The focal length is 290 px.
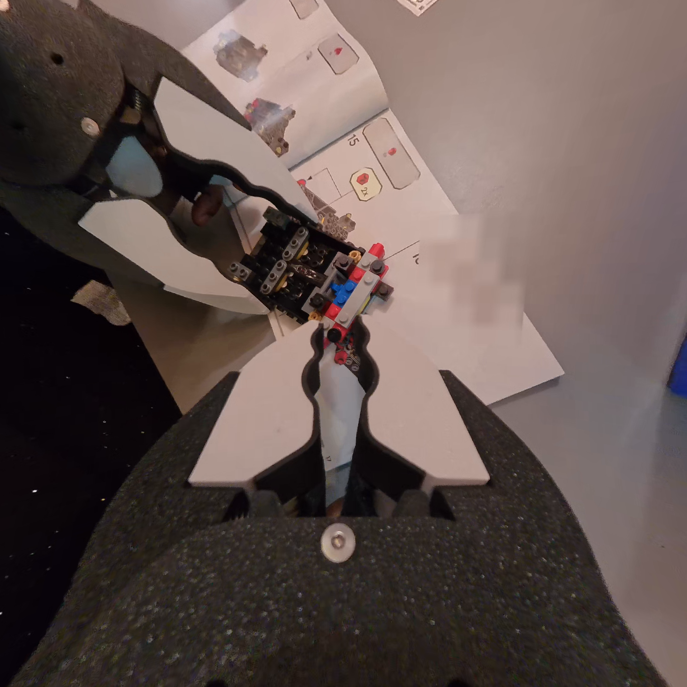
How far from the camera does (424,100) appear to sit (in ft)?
0.599

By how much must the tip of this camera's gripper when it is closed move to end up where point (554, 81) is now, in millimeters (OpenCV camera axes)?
(120, -137, 18)

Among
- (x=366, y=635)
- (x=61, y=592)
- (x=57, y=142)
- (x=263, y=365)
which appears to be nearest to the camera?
(x=366, y=635)

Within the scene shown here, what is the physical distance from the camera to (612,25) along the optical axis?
0.159 m

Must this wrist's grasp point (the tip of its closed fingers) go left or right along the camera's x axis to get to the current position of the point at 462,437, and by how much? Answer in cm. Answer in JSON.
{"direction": "right", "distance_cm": 3.1}

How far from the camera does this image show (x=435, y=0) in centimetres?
19.4

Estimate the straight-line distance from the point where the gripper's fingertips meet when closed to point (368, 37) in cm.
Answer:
21.7

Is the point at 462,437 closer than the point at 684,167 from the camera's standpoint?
Yes

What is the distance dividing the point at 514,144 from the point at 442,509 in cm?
19.3

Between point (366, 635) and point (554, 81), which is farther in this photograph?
point (554, 81)

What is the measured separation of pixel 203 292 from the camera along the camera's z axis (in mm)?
152

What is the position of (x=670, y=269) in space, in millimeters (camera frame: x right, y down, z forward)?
(149, -34, 131)

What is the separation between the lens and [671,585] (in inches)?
4.40

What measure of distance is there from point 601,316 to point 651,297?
0.070ft

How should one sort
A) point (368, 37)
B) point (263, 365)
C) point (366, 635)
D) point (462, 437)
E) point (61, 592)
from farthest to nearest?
point (368, 37), point (61, 592), point (263, 365), point (462, 437), point (366, 635)

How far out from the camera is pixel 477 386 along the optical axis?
14.3 cm

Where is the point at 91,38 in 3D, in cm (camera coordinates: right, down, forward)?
(-10.2, -12.3, 11.6)

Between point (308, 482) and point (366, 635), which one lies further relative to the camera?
point (308, 482)

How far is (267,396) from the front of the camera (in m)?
0.085

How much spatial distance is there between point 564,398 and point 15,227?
402 millimetres

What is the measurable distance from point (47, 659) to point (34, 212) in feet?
0.510

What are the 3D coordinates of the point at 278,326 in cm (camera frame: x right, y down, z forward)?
(-4.0, -1.1, 17.9)

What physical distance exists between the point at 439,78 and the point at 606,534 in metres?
0.260

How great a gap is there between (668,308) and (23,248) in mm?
438

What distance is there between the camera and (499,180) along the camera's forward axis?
0.160 meters

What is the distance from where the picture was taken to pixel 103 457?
7.65 inches

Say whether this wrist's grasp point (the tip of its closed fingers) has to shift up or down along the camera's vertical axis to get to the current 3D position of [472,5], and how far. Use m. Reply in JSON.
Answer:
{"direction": "up", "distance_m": 0.208}
